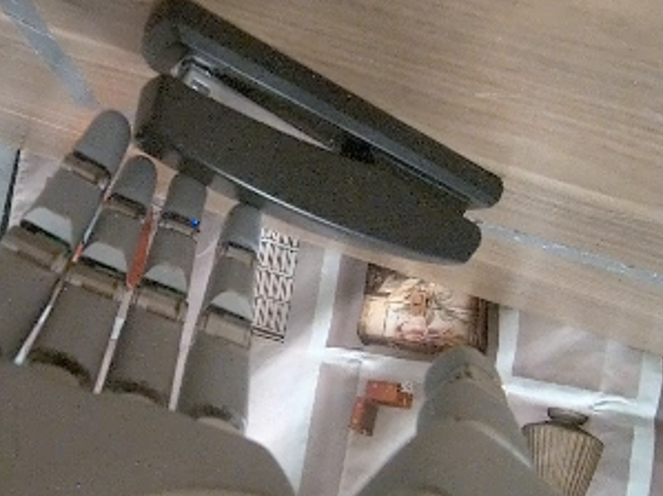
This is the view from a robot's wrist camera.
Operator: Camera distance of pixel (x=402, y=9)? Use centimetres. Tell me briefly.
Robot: The photo places pixel (x=402, y=9) at a depth of 13.8 centimeters.
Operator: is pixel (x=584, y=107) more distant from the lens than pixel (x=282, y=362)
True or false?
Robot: False.
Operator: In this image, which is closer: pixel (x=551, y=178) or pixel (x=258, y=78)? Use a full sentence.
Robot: Looking at pixel (x=551, y=178) and pixel (x=258, y=78), what sits nearer the lens is pixel (x=258, y=78).
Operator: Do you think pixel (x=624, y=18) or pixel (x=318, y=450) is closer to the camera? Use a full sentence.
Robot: Looking at pixel (x=624, y=18) and pixel (x=318, y=450), what sits nearer the lens is pixel (x=624, y=18).
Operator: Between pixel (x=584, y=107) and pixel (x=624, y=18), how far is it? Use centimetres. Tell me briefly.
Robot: Pixel (x=624, y=18) and pixel (x=584, y=107) are 4.1 centimeters apart.
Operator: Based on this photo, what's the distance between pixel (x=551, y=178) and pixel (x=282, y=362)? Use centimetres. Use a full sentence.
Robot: Pixel (x=282, y=362) lies at a distance from pixel (x=551, y=178) of about 39.0 centimeters.
